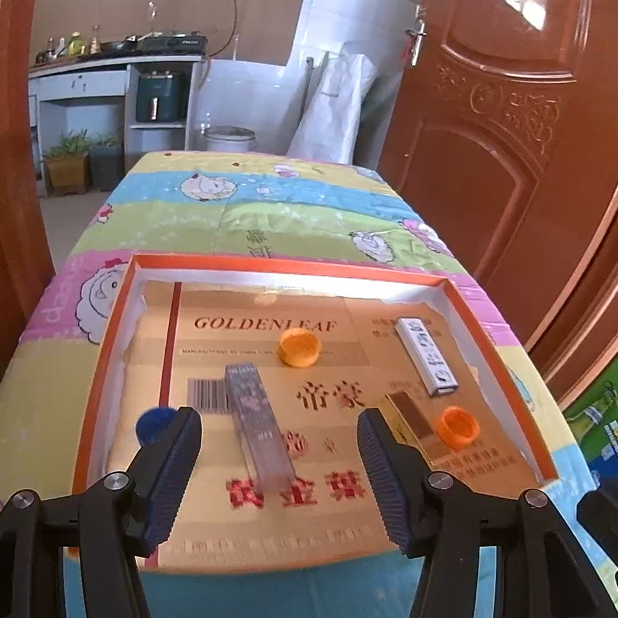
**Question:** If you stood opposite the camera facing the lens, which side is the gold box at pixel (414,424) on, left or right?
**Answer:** left

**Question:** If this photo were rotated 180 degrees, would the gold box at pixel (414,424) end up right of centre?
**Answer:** no

